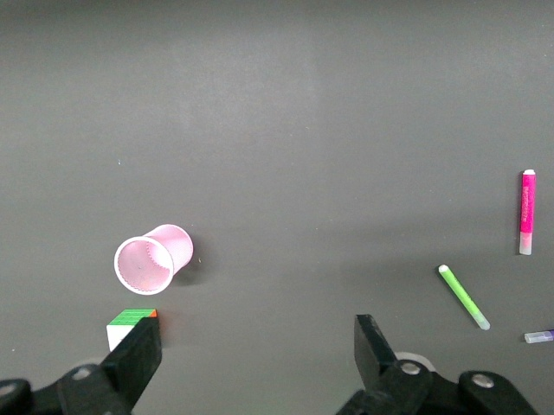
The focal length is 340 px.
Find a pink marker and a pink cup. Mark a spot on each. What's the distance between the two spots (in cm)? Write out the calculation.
Pink marker: at (528, 183), depth ≈ 50.3 cm
Pink cup: at (147, 261), depth ≈ 54.4 cm
Gap across the image ≈ 60.4 cm
Depth gap = 54.4 - 50.3 = 4.1 cm
Total distance = √(gap across the image² + depth gap²) = √(60.4² + 4.1²) = 60.5 cm
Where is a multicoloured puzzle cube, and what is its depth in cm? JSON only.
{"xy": [122, 324], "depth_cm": 56.1}
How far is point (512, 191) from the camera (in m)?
0.51
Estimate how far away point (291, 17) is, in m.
0.49
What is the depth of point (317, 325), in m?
0.59
